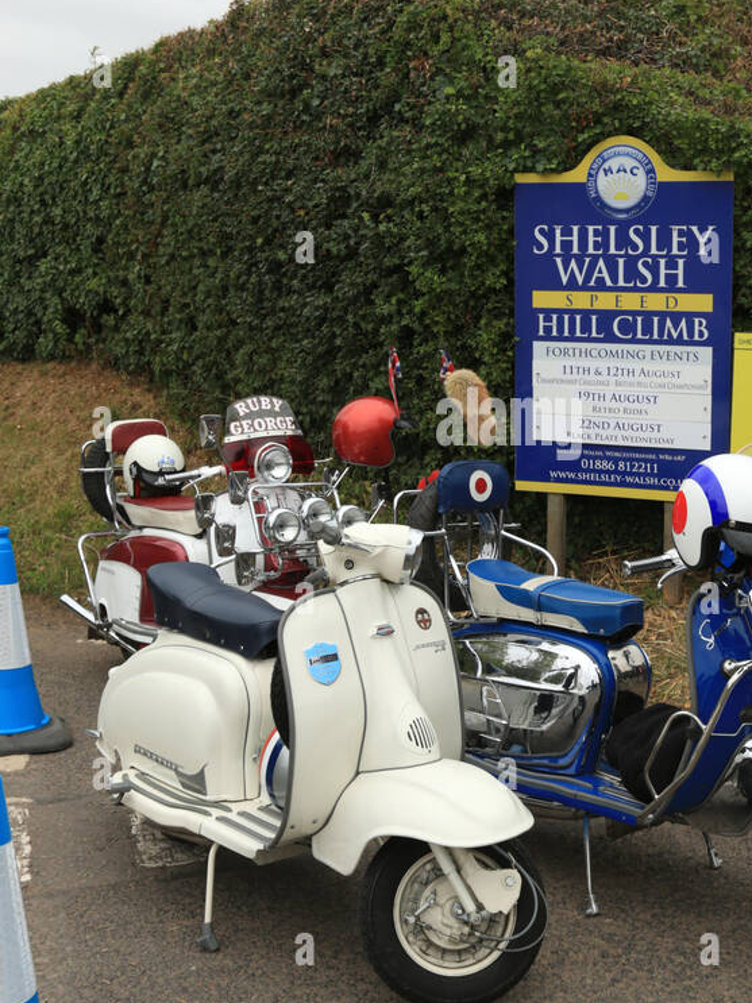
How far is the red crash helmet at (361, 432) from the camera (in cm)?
560.2
